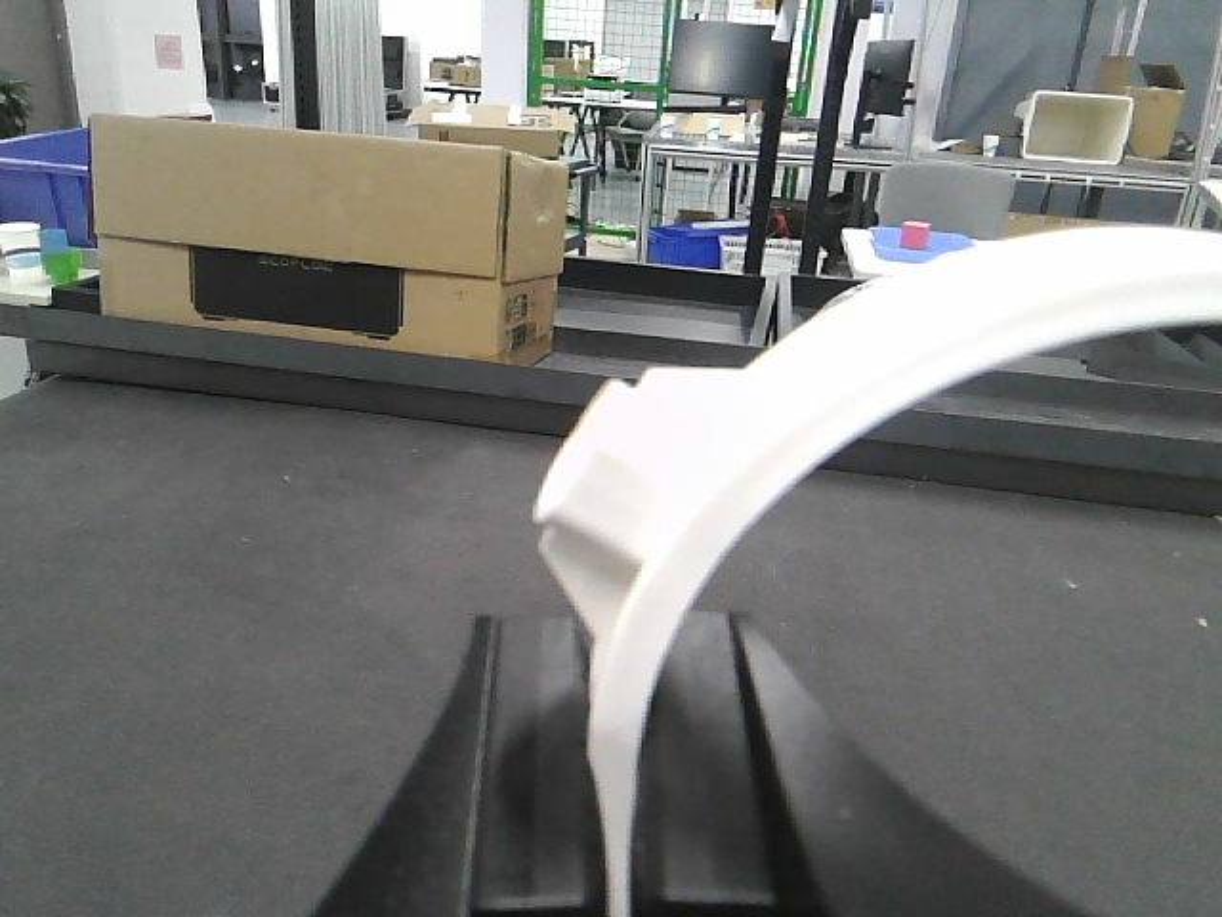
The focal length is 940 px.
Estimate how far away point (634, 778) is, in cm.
8.3
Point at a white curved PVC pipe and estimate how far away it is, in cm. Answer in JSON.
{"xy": [676, 459], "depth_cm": 9.0}
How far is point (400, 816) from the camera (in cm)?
7.8
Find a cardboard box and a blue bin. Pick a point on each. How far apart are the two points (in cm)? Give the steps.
Cardboard box: pixel (298, 234), depth ≈ 99.7 cm
Blue bin: pixel (44, 167), depth ≈ 160.9 cm
Gap across the image ≈ 67.0 cm
Depth gap = 160.9 - 99.7 = 61.2 cm
Distance = √(gap across the image² + depth gap²) = √(67.0² + 61.2²) = 90.7 cm
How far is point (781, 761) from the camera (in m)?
0.08
